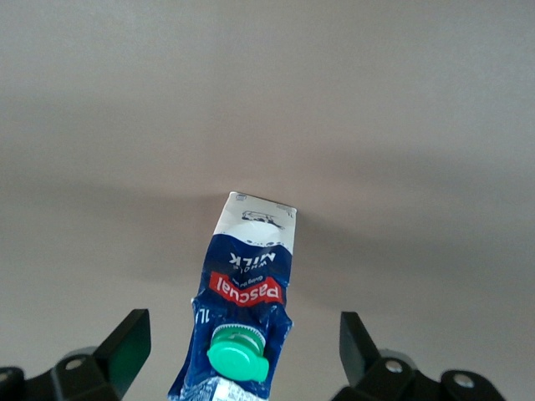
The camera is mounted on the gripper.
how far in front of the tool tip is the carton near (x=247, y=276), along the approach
Approximately 5.8 centimetres.
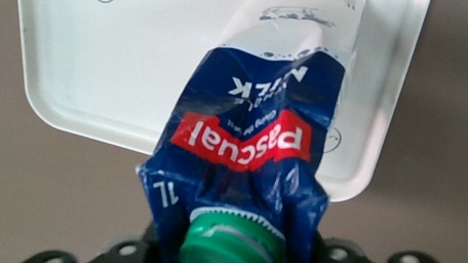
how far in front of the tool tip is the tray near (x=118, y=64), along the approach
Approximately 18.0 centimetres.
